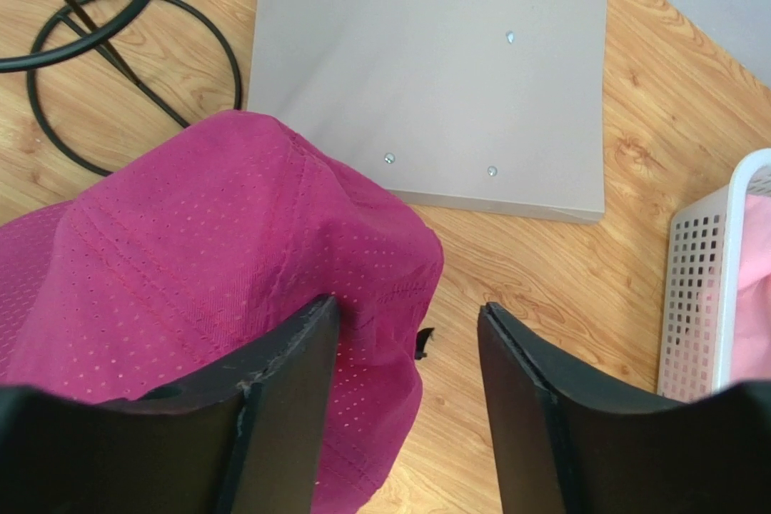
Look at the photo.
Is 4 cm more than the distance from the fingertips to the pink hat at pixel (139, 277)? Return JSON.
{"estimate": false}

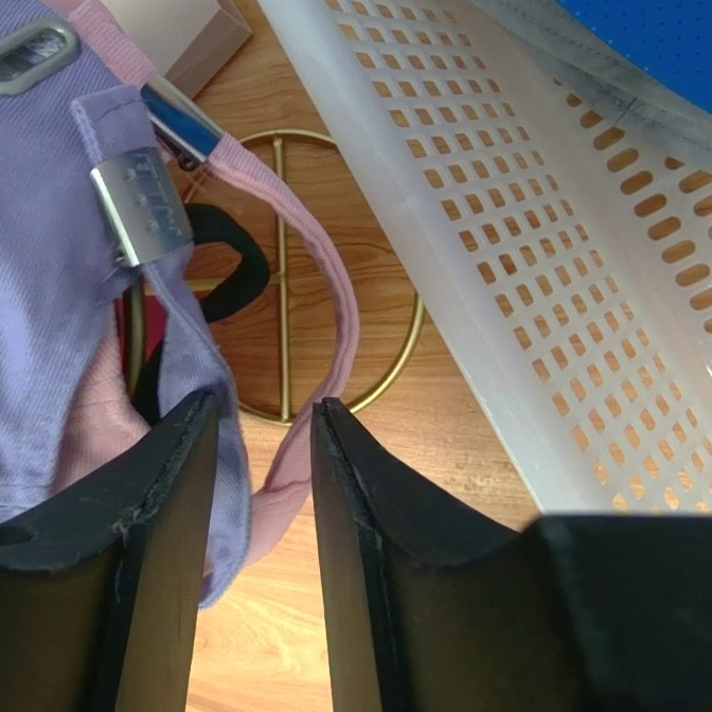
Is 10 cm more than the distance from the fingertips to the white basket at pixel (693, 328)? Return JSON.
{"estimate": false}

